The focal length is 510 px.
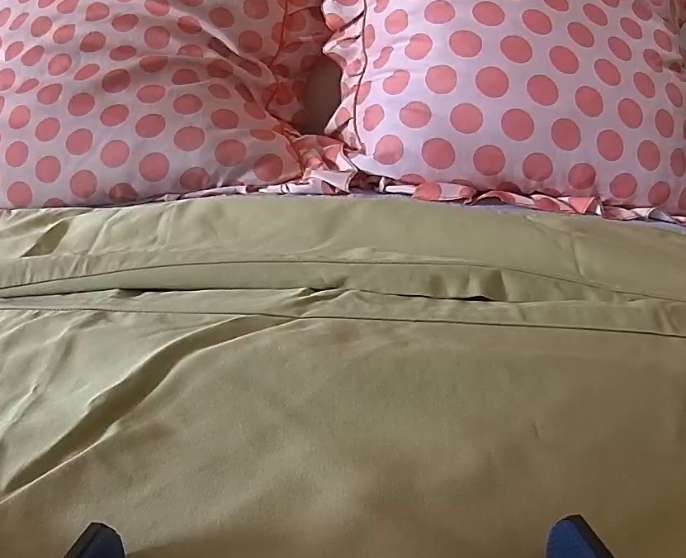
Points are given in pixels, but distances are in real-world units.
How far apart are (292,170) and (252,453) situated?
342 millimetres

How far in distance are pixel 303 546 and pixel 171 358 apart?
9.0cm

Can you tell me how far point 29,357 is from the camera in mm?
181

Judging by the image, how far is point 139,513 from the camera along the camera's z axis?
116mm

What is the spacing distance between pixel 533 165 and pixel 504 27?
143mm

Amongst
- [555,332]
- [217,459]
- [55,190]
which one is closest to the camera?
[217,459]

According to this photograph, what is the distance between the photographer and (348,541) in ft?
0.36

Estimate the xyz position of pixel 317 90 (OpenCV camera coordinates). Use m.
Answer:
(-0.027, -0.215, 0.546)

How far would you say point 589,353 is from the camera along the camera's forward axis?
7.03 inches

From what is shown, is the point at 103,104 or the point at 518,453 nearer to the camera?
the point at 518,453

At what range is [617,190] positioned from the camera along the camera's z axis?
440 mm

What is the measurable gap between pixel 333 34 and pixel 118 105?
0.845ft

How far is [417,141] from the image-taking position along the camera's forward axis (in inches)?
17.40

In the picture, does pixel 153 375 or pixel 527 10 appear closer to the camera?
pixel 153 375

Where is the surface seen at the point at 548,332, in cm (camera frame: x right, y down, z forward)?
(8.3, 1.9, 19.2)

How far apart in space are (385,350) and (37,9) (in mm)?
509

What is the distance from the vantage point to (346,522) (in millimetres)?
114

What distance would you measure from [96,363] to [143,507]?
75 millimetres

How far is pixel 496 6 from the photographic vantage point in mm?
429

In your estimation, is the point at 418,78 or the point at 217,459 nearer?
the point at 217,459

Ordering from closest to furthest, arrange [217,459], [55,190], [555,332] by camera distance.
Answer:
[217,459] < [555,332] < [55,190]

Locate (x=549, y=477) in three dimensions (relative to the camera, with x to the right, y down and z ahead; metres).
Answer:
(0.058, 0.053, 0.125)

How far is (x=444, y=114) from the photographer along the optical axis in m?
0.44
